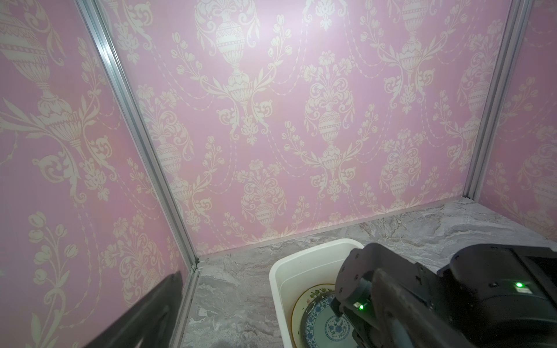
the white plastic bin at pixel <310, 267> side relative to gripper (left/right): right
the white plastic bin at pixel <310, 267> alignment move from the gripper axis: 89 mm right, then 330 mm down
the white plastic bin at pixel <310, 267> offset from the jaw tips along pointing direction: 271 mm
